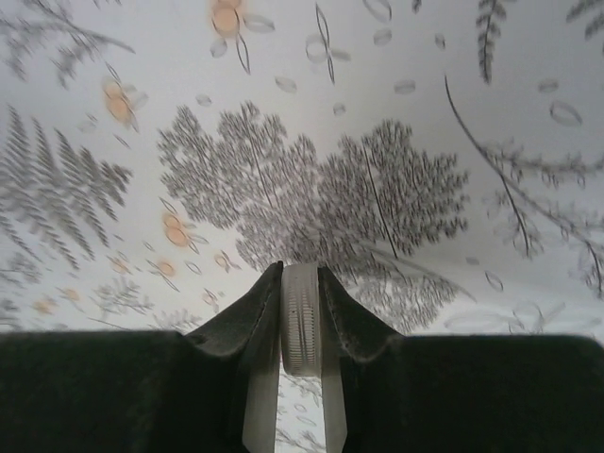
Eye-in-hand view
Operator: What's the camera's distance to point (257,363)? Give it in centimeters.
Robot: ~6.3 cm
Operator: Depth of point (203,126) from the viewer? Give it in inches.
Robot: ~5.5 in
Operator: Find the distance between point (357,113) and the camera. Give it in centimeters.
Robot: ~11.9 cm
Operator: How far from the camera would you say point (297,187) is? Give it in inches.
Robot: ~5.5 in
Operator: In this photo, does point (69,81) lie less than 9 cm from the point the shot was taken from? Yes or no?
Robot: no
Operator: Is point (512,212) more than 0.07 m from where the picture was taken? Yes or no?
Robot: yes
